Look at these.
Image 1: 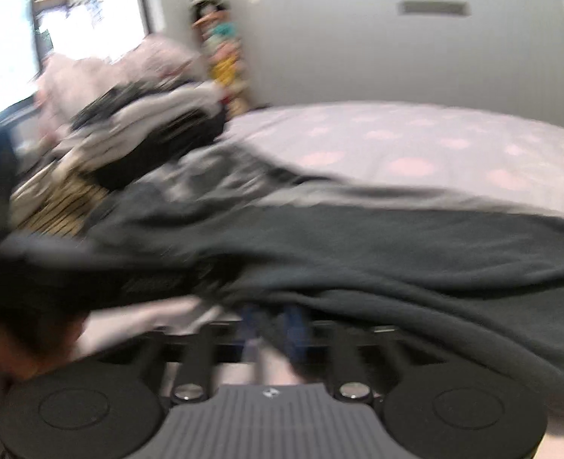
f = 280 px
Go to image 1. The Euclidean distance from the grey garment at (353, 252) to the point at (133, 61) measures 171.8cm.
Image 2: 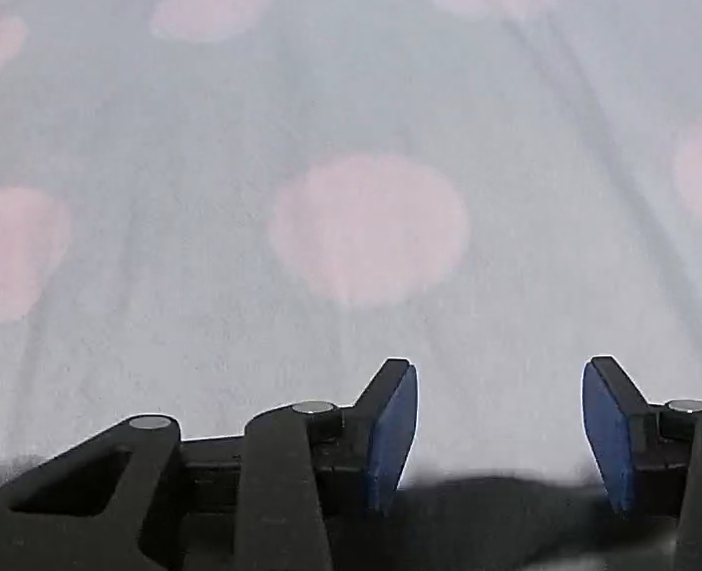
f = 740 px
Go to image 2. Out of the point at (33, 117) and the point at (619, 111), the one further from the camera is the point at (33, 117).
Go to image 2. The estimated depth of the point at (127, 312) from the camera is 24.8cm.
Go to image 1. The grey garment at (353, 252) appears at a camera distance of 22.3cm.
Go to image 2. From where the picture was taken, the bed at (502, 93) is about 30.1cm away.
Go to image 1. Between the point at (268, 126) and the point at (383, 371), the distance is 77.6cm.
